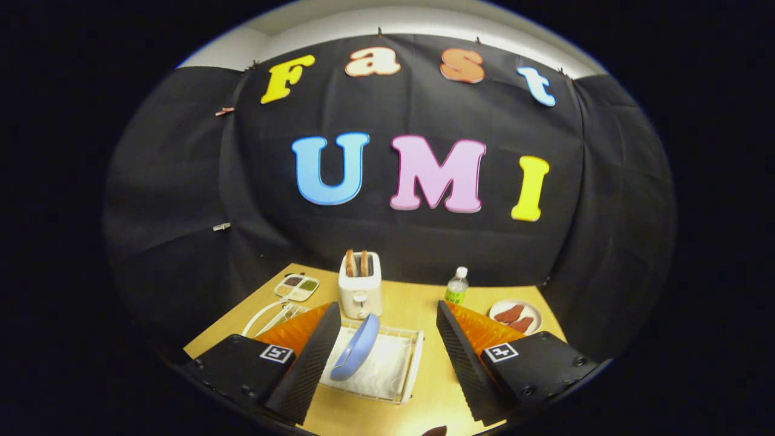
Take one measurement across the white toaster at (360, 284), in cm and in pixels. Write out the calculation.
Actual size: about 11.4 cm
Edges: (338, 285), (381, 284)
Size in pixels = sqrt((381 - 338)^2 + (285 - 284)^2) = 43 px
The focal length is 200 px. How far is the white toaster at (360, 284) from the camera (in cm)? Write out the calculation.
Depth = focal length * actual size / size in pixels = 200 * 11.4 / 43 = 53.0 cm
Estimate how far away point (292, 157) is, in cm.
67.7
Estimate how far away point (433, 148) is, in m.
0.639
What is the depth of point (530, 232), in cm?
72.0
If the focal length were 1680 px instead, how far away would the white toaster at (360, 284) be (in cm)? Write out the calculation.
Depth = focal length * actual size / size in pixels = 1680 * 11.4 / 43 = 445.4 cm
